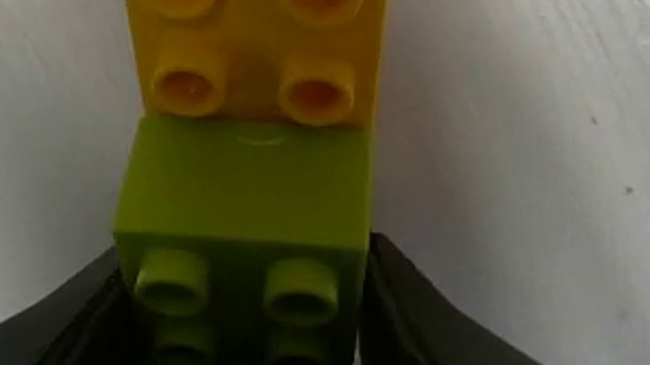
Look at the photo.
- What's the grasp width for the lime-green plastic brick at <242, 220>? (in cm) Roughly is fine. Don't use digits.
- Three centimetres
